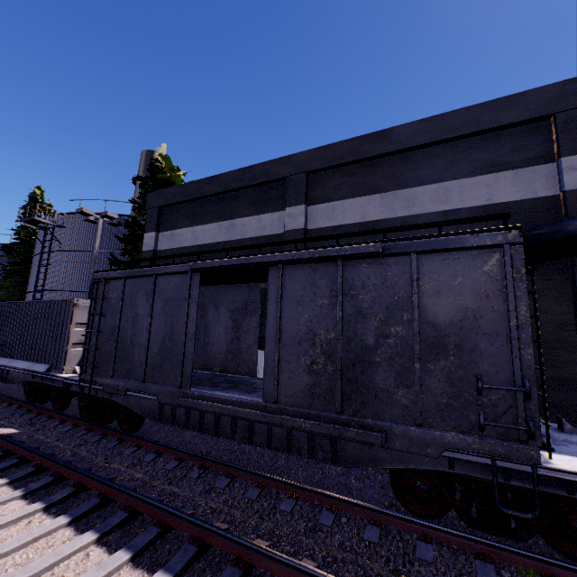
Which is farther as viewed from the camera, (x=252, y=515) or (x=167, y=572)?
(x=252, y=515)

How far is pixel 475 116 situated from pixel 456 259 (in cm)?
781

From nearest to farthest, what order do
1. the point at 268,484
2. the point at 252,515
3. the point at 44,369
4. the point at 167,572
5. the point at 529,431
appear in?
the point at 167,572
the point at 529,431
the point at 252,515
the point at 268,484
the point at 44,369

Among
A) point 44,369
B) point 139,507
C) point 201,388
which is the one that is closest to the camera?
point 139,507

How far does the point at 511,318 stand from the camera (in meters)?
4.33

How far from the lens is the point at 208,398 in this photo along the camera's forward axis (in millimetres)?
6602

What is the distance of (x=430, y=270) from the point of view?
16.3ft

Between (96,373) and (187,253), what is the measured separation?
179 inches

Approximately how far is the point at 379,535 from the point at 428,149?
36.7 feet

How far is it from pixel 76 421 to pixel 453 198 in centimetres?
1440

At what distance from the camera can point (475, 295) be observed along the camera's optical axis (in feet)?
15.2

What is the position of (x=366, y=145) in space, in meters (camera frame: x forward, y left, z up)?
(11.14, -3.01, 5.52)

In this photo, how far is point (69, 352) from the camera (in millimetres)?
10180

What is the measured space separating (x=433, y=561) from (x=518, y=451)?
204 centimetres

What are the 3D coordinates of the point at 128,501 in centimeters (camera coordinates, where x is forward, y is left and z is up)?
(503, 279, -372)

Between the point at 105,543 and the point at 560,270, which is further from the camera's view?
the point at 560,270

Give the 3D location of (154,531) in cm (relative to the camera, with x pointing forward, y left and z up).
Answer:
(437, 203, -368)

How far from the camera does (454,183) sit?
32.0 feet

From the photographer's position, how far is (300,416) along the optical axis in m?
5.57

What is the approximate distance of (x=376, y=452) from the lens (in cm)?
505

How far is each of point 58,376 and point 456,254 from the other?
12.2 meters

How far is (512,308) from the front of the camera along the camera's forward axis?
434 cm

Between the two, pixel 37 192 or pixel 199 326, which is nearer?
pixel 199 326
